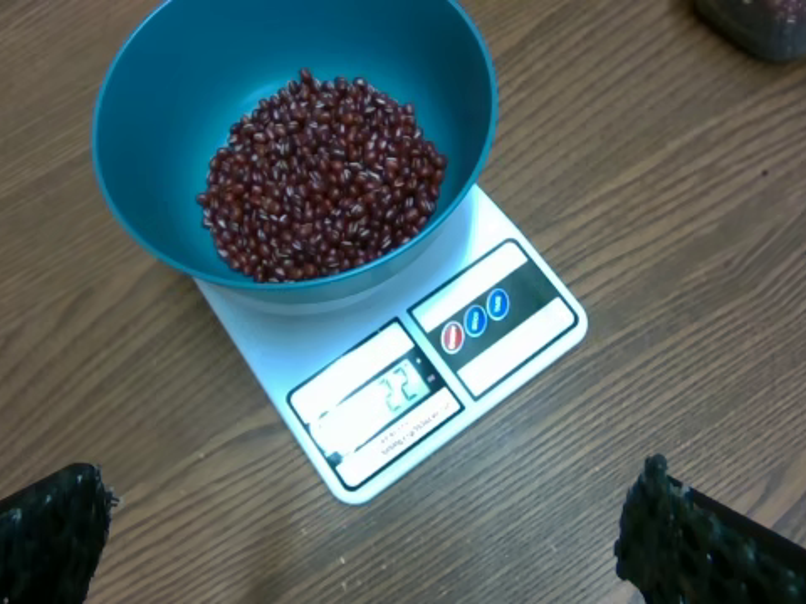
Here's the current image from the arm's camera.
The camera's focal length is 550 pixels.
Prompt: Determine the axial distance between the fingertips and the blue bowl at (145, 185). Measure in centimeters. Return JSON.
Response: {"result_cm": 17.0}

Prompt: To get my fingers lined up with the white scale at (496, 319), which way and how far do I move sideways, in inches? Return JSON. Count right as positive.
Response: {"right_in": 2.4}

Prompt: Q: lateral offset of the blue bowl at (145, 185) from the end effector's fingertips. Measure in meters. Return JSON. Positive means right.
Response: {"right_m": -0.101}

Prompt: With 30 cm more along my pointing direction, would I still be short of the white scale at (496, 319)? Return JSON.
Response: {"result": false}

